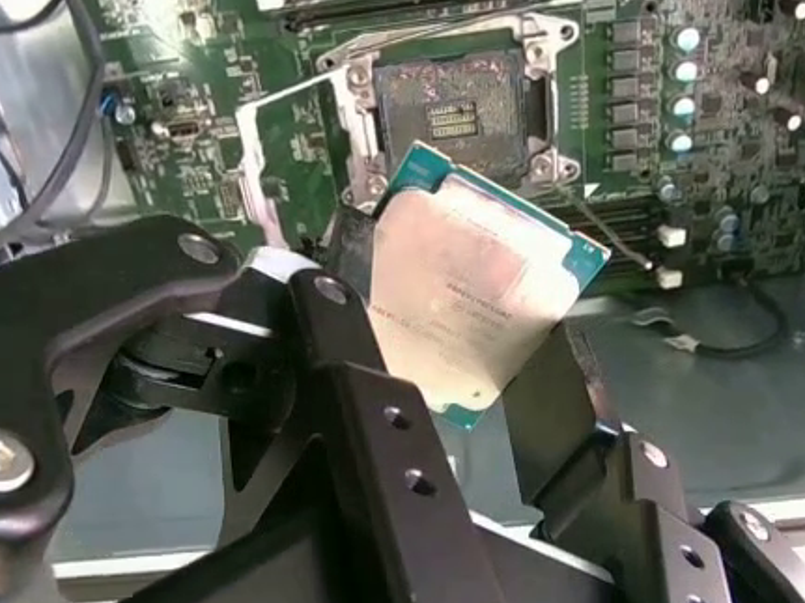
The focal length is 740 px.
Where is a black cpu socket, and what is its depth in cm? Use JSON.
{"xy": [449, 98], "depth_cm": 29.7}
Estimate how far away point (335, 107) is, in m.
0.302
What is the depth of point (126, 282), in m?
0.090
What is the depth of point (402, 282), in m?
0.144
